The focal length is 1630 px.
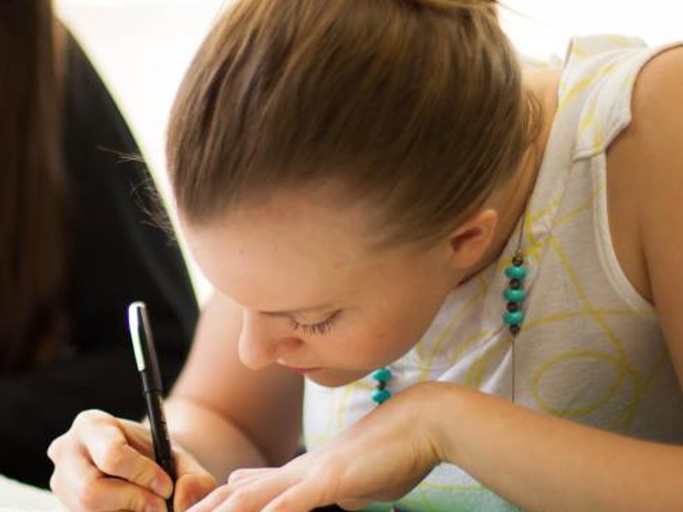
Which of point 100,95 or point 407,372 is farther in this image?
point 100,95

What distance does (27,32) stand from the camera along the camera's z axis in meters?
1.61

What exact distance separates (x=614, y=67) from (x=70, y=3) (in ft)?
11.2

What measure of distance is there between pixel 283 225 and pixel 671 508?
0.84 ft

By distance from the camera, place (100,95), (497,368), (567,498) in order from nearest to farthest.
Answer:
(567,498) < (497,368) < (100,95)

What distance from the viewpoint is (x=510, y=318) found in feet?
3.50

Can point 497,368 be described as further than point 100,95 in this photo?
No

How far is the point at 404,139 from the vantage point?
92cm

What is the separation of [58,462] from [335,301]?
22 centimetres

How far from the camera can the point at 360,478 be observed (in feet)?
3.02

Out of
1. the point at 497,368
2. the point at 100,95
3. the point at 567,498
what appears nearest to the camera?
the point at 567,498

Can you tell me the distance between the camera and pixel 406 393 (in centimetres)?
97

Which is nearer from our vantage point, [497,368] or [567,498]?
[567,498]

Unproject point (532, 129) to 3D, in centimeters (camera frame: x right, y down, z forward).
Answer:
(12, -8, 106)

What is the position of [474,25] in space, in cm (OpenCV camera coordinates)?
(7, -13, 97)

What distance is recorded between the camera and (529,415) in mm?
942

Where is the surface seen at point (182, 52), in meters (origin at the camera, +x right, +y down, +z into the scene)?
(-0.43, -0.56, 4.46)

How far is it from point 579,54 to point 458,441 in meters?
0.32

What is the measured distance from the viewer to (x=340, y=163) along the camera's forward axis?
0.91 meters

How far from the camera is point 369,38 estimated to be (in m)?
0.92

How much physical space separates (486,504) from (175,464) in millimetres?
202

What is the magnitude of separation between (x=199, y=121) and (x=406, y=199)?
13 centimetres

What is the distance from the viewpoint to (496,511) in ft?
3.50
